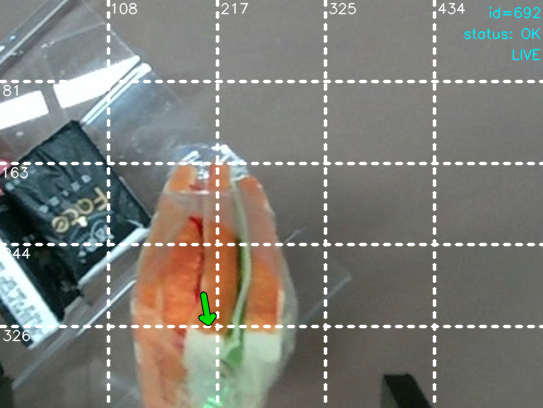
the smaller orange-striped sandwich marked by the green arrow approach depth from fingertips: 0.045 metres
